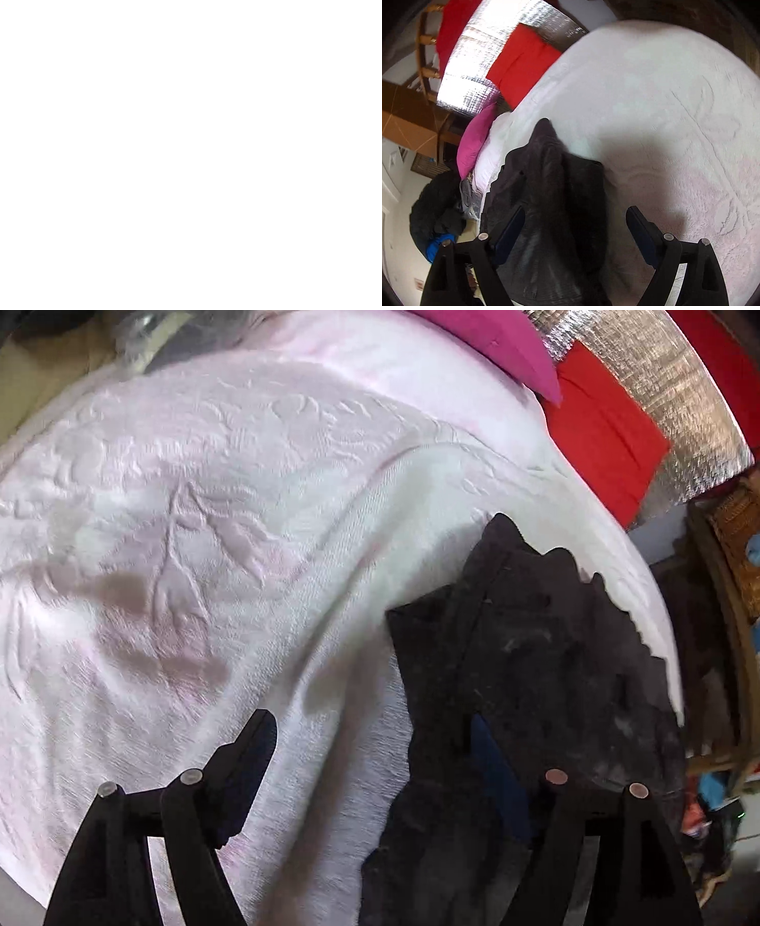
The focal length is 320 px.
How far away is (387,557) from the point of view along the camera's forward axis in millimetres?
196

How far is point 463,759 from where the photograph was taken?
0.378 feet

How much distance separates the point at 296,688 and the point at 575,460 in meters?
0.698

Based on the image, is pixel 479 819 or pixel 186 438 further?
pixel 186 438

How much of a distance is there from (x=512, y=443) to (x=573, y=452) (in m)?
0.292

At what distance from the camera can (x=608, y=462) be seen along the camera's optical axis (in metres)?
0.520

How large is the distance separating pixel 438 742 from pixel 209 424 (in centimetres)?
26.9

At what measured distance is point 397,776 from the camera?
0.139 meters

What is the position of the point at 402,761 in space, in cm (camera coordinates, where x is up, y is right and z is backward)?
(-7.1, 1.1, -14.3)

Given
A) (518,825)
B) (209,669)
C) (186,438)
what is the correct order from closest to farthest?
1. (518,825)
2. (209,669)
3. (186,438)

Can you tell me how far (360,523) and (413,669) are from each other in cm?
10.2

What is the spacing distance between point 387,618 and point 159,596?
4.88 inches

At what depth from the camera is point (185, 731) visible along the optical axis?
0.382 feet

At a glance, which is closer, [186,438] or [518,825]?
[518,825]

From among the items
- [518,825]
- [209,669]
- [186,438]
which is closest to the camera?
[518,825]

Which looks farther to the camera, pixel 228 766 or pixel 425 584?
pixel 425 584

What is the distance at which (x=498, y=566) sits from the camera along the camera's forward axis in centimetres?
18.6

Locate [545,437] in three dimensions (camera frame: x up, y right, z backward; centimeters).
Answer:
(30.5, 27.9, -41.2)

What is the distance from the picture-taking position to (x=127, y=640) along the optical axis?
0.396 feet

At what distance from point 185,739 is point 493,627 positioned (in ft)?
0.534

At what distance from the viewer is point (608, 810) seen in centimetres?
5.0

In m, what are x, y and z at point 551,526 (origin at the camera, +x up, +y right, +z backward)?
(0.114, 0.211, -0.334)

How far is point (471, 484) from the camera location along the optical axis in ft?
0.926
